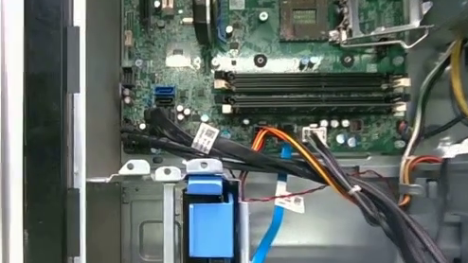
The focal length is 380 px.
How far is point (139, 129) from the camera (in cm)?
32.1
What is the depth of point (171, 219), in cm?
18.6
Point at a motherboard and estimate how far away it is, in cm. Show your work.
Pixel: (231, 16)
Edges: (122, 45), (399, 45)
Size in pixels = 399 - 122 = 277 px
Actual size ≈ 23.6 cm
Distance = focal length · actual size / size in pixels = 380 · 23.6 / 277 = 32.4 cm
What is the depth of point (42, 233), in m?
0.168
